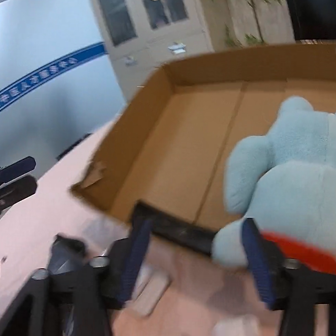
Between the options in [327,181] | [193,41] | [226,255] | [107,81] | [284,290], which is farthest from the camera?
[107,81]

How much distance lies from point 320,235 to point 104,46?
1772 mm

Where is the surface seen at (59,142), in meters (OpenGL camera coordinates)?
(-0.929, 0.211, -1.634)

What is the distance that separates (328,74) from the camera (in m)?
0.269

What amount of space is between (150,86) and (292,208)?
411 millimetres

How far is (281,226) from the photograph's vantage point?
5.23 inches

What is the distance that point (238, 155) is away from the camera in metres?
0.205

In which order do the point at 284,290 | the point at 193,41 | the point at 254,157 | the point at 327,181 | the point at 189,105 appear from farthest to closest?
the point at 193,41 > the point at 189,105 > the point at 254,157 > the point at 327,181 > the point at 284,290

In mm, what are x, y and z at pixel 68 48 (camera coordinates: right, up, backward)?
(-792, 902, -1319)

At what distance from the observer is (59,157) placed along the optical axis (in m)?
1.678

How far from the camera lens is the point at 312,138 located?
15.8cm

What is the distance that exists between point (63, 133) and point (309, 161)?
1826 millimetres

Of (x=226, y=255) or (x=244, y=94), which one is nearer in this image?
(x=226, y=255)

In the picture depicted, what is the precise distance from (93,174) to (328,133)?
1.178ft

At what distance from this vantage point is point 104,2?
3.797ft

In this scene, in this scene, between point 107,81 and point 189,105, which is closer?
point 189,105

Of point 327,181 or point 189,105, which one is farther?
point 189,105

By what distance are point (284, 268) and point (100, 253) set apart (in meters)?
0.315

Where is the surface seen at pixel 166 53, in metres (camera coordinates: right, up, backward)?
(-0.027, 0.710, -1.189)

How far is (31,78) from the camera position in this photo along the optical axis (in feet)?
3.710

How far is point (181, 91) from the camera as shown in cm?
49.2

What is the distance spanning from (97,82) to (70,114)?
0.358 metres

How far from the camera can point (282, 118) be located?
0.646 feet
